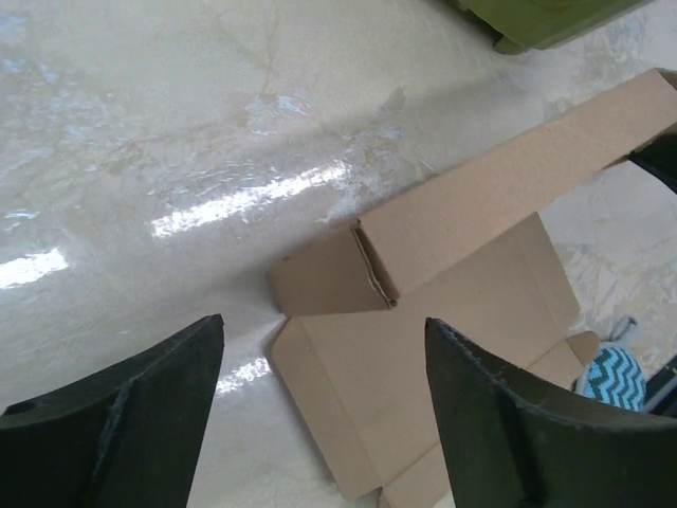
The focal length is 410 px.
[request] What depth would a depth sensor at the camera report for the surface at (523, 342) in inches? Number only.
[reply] 13.4
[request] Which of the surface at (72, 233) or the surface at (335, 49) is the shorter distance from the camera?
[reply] surface at (72, 233)
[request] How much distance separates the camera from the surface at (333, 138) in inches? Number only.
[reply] 10.7
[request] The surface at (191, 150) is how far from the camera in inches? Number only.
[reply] 9.2
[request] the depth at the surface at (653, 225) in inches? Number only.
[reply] 16.9
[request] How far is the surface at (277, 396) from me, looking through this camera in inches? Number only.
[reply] 9.9
